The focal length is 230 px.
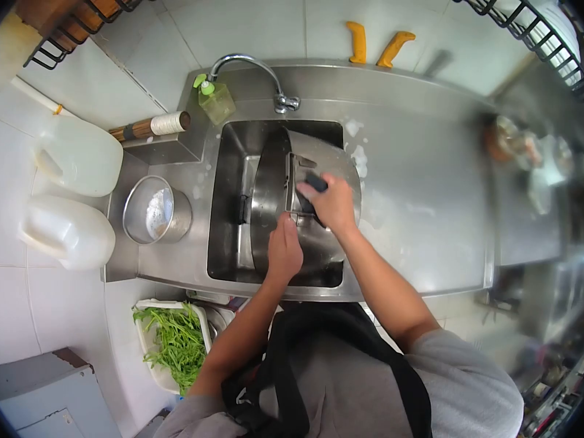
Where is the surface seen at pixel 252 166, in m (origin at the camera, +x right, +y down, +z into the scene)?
(-0.163, -0.214, 0.901)

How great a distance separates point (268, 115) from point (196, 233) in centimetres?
40.6

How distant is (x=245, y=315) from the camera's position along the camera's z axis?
0.360 m

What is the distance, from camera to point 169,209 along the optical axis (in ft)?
1.599

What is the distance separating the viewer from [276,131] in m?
0.647

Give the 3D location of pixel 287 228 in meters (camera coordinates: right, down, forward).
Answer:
(-0.008, 0.017, 0.389)

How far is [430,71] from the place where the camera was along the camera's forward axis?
460mm

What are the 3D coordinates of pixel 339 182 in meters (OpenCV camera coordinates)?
(0.080, -0.061, 0.375)

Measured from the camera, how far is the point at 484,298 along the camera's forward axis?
109.9cm

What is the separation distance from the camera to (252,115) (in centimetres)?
63.6

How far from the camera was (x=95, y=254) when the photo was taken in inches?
13.75

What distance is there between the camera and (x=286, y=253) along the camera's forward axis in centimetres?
38.2

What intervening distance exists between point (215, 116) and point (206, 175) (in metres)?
0.186

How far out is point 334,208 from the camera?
359 millimetres

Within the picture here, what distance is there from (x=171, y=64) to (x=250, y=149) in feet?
1.595

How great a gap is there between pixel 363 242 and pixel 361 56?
1.505 ft
